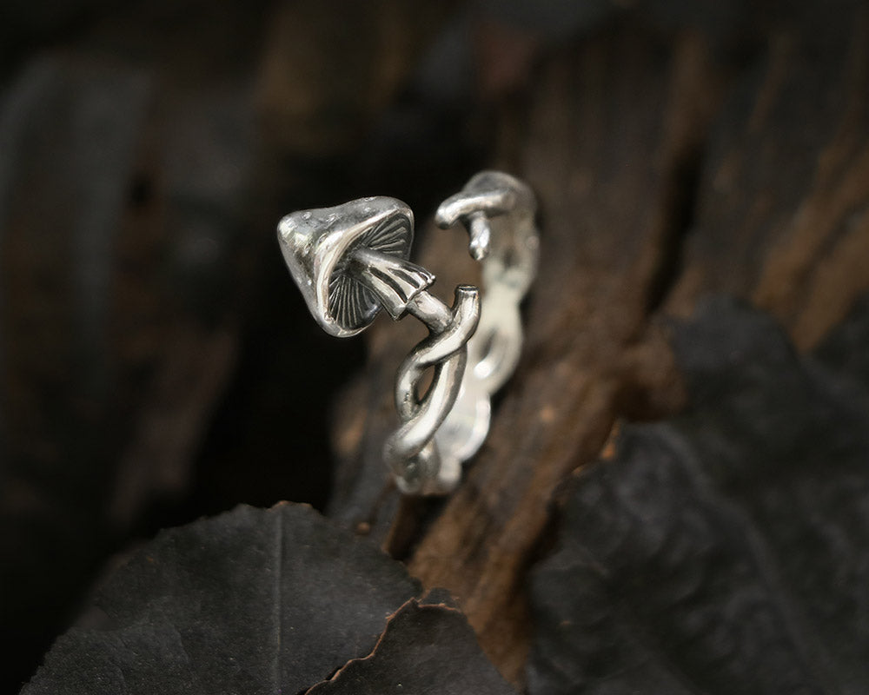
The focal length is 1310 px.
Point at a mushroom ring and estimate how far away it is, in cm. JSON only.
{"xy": [458, 335], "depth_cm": 9.2}
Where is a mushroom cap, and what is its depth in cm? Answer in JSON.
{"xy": [333, 252], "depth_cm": 8.5}
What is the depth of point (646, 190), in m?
0.114
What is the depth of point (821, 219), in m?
0.111
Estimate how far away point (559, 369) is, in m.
0.105
